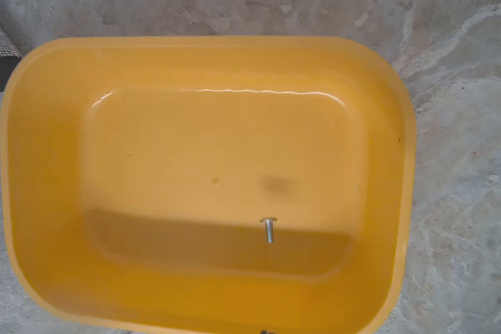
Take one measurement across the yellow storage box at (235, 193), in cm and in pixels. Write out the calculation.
Real span ≈ 24.7 cm
Edges: (2, 190), (412, 196)
Apparent span = √((412 − 2)² + (196 − 190)²) = 410 px
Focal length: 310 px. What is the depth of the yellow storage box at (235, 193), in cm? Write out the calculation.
Distance = focal length × real span / apparent span = 310 × 24.7 / 410 = 18.7 cm
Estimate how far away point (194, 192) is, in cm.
24.4
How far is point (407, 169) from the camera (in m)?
0.160
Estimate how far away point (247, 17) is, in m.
0.229
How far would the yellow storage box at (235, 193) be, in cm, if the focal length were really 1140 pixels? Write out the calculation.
Distance = focal length × real span / apparent span = 1140 × 24.7 / 410 = 68.7 cm
